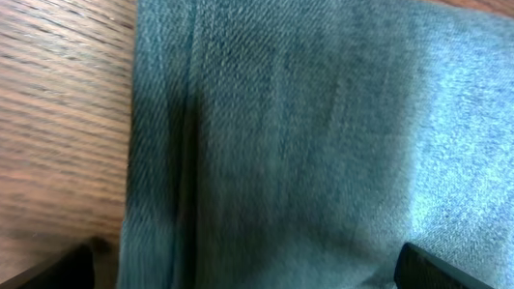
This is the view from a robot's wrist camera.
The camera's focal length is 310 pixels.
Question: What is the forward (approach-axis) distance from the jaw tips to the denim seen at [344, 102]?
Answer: I'd say 2.6 centimetres.

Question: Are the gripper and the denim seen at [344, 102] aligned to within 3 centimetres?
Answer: no

